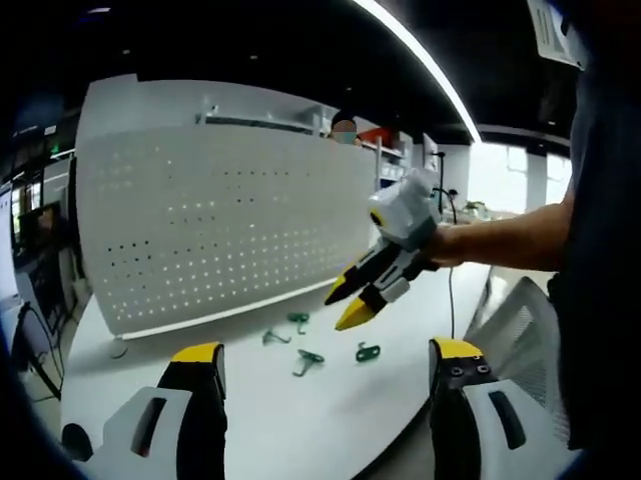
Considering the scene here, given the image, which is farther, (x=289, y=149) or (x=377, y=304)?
(x=289, y=149)

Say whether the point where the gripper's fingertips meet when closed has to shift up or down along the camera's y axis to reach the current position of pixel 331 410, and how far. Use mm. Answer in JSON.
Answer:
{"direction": "down", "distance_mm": 159}

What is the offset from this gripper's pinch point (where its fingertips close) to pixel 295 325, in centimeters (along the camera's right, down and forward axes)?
(-5.1, 10.4, 26.5)

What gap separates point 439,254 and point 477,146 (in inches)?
229.94

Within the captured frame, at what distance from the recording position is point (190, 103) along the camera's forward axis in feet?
6.126

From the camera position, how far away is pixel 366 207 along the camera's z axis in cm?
60.0

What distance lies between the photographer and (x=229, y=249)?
1.224 feet

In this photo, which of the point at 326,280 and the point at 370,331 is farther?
the point at 326,280

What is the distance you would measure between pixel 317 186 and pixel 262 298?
28.1cm

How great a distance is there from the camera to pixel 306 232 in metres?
0.485

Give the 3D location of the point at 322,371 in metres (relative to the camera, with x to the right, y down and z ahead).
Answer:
(-0.003, 0.189, 0.278)

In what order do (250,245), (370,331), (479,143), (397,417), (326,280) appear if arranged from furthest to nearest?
1. (479,143)
2. (326,280)
3. (250,245)
4. (370,331)
5. (397,417)

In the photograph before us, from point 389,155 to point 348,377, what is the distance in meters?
4.701

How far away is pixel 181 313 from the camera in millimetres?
328

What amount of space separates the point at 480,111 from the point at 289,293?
477.8cm

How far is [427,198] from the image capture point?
0.215m

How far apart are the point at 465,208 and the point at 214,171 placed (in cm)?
402.2

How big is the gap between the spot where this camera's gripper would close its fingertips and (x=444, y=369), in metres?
0.077

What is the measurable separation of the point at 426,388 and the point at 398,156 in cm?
490.7

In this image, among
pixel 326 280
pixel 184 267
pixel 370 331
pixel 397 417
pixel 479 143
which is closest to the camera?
pixel 397 417

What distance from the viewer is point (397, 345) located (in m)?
0.333

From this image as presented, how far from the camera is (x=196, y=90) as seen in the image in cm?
184.5

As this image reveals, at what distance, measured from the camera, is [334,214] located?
52.6 cm

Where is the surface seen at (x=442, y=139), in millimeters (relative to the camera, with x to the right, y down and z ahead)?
(3176, -2847, 4542)

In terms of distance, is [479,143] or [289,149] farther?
[479,143]

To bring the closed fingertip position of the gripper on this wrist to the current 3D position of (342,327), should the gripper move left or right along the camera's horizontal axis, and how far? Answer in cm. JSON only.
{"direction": "right", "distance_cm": 2.4}

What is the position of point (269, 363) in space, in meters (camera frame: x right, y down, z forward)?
(-0.084, 0.183, 0.287)
